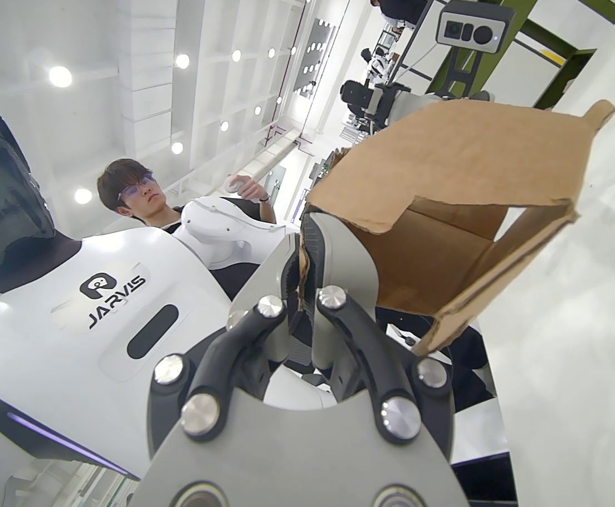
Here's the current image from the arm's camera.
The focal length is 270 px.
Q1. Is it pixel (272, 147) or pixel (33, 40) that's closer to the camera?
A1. Pixel (33, 40).

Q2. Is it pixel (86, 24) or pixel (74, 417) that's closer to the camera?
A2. Pixel (74, 417).

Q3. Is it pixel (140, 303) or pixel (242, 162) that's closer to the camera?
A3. Pixel (140, 303).

